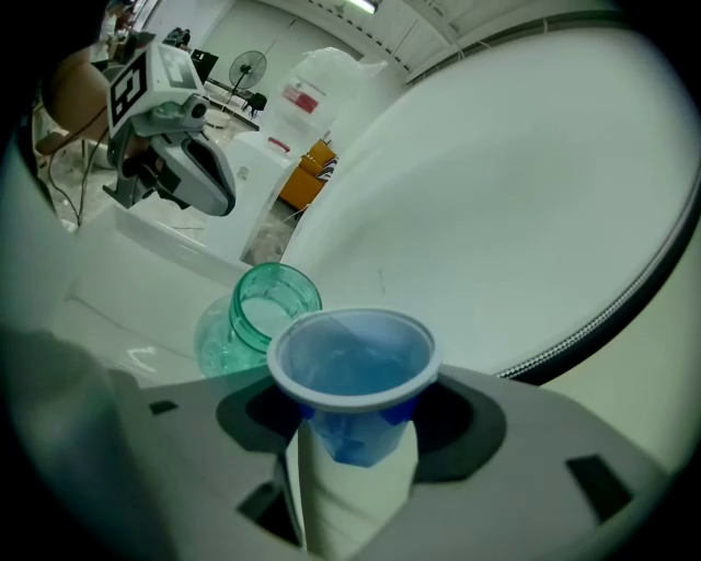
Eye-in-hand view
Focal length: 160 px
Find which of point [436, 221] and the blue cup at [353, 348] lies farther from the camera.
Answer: Point [436, 221]
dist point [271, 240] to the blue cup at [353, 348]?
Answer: Around 156 centimetres
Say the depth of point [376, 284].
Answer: Around 23 centimetres
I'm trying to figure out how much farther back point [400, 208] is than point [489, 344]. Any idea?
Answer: Around 17 centimetres
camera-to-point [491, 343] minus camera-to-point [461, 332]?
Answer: Around -2 centimetres
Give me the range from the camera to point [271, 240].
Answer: Around 142 centimetres
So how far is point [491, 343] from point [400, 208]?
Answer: Around 24 centimetres
